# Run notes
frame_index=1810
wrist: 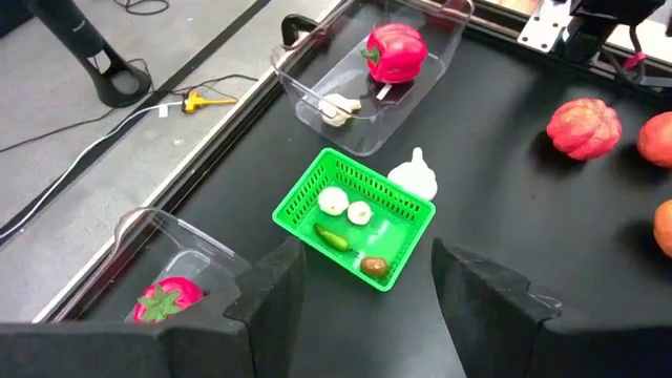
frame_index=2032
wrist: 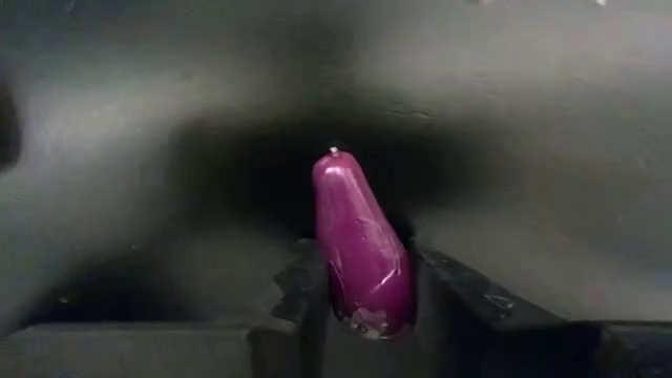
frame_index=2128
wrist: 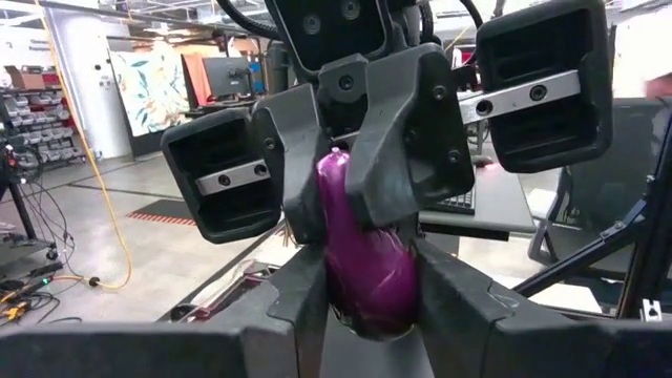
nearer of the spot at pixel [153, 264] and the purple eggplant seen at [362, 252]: purple eggplant seen at [362, 252]
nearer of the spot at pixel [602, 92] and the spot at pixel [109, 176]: spot at pixel [602, 92]
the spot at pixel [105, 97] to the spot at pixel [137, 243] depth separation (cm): 204.2
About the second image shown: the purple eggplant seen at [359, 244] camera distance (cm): 9.1
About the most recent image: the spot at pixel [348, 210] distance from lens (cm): 8.5
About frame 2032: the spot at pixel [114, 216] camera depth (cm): 10.3
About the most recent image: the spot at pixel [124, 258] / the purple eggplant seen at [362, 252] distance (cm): 324.3
